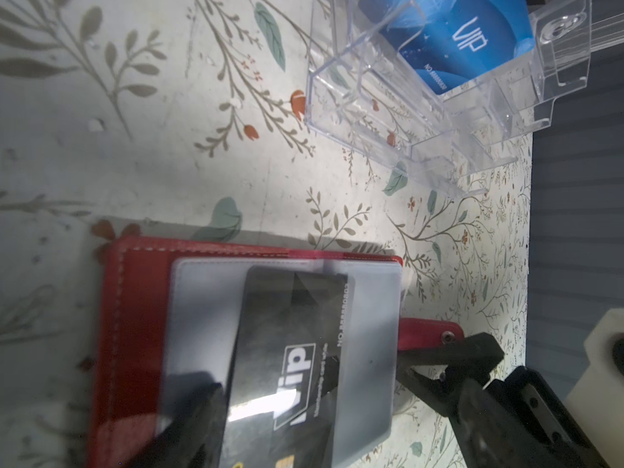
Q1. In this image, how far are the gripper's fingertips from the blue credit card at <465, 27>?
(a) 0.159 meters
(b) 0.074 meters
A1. a

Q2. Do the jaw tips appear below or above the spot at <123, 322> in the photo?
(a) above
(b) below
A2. b

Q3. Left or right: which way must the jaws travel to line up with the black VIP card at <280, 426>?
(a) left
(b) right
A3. a

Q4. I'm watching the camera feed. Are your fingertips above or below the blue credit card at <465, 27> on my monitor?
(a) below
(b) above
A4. a

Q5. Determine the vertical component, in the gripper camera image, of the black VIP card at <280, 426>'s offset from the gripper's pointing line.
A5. 0.017 meters down

